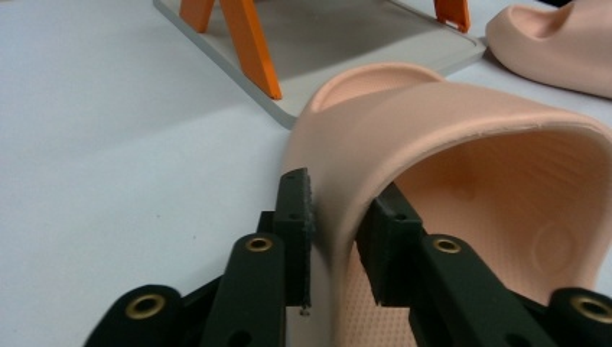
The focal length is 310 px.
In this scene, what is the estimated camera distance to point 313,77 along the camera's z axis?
0.235m

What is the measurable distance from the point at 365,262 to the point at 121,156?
0.153 m

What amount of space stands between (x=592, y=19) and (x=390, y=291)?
315mm

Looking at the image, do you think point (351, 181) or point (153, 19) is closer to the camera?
point (351, 181)

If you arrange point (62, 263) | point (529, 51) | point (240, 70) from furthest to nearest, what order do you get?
point (529, 51) → point (240, 70) → point (62, 263)

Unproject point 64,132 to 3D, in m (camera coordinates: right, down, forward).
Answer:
(-0.143, -0.025, 0.184)

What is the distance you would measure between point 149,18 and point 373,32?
0.212 meters

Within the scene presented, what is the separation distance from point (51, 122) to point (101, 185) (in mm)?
67

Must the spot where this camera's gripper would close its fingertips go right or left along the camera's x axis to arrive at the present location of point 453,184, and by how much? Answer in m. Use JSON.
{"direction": "right", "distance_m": 0.067}

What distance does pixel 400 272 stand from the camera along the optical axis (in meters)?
0.074

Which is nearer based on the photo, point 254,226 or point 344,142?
point 344,142

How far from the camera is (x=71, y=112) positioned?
0.641 ft

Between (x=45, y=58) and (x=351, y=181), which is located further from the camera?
(x=45, y=58)

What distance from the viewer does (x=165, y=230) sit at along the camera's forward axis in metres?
0.147

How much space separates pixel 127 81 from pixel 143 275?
153 mm

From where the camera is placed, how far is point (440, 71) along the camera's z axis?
10.47 inches

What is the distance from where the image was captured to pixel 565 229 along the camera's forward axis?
12.2 centimetres

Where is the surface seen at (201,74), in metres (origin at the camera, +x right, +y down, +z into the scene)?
(-0.079, -0.075, 0.237)

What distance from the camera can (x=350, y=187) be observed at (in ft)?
0.280

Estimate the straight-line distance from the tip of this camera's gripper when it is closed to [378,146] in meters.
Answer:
0.035

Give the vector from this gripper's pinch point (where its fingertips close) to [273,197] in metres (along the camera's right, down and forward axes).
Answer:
(-0.027, 0.005, 0.053)

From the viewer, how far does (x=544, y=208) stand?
0.420ft

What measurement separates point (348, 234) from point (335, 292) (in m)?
0.016

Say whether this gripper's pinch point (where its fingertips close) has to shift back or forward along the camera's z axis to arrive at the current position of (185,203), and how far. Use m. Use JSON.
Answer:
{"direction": "forward", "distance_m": 0.045}

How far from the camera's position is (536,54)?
0.279m

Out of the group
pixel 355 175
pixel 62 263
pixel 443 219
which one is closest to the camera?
pixel 355 175

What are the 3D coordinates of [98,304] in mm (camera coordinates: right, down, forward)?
(-82, 51, 123)
